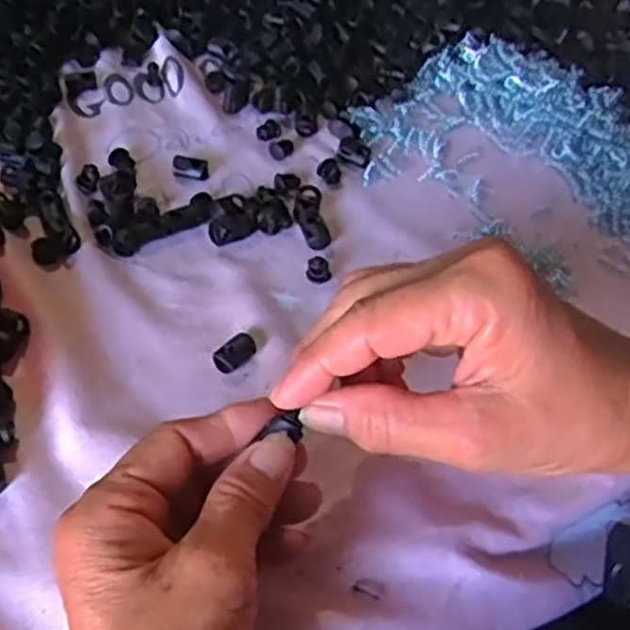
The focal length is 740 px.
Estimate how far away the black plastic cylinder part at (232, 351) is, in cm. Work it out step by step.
Opposite edges: (216, 368), (253, 339)
Physical size ≈ 2.3 cm
Size in pixels = √((253 − 216)² + (368 − 339)²) = 47 px
Distance = focal length × physical size / size in pixels = 740 × 2.3 / 47 = 36.2 cm
